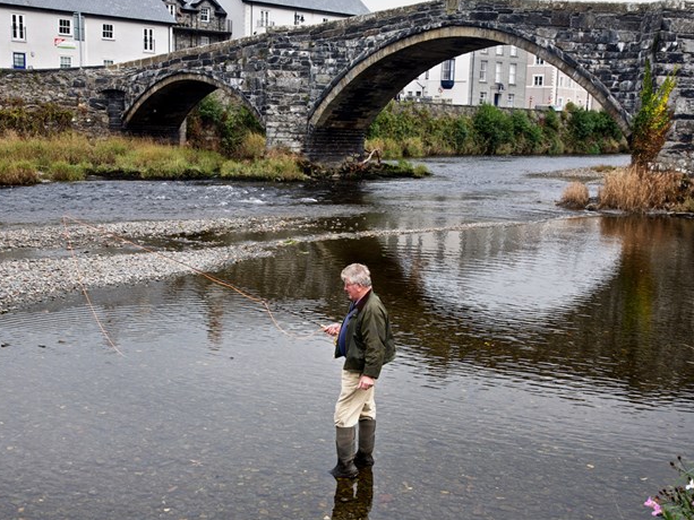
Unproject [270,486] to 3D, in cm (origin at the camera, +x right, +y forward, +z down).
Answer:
(-49, 560, 144)

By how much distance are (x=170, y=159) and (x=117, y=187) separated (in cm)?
543

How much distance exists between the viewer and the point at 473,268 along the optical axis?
13361mm

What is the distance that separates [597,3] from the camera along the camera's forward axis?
2247cm

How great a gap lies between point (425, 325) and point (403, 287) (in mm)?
2033

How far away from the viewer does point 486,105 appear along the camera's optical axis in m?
51.3

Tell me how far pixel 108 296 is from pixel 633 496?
7.06 metres

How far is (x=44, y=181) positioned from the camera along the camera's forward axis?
86.4 ft

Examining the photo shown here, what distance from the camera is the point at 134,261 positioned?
42.9 ft

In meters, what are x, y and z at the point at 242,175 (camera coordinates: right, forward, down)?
(-3.52, 29.88, -2.85)

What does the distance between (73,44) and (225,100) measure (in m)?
15.9

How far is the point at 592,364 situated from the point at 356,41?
22.2m

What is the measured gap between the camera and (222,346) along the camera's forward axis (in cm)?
872

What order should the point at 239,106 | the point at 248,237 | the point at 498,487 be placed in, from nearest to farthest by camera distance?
the point at 498,487 < the point at 248,237 < the point at 239,106

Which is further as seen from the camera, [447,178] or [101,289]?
[447,178]

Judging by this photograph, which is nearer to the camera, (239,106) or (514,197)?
(514,197)

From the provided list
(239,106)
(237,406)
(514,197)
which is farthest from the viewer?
(239,106)

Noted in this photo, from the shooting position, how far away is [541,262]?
14.0 m

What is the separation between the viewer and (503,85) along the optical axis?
78.2m

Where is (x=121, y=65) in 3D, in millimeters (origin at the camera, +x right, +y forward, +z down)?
(-9368, 36770, -8121)

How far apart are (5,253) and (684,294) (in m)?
10.1

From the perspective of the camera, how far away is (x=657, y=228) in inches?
725

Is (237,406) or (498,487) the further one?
(237,406)
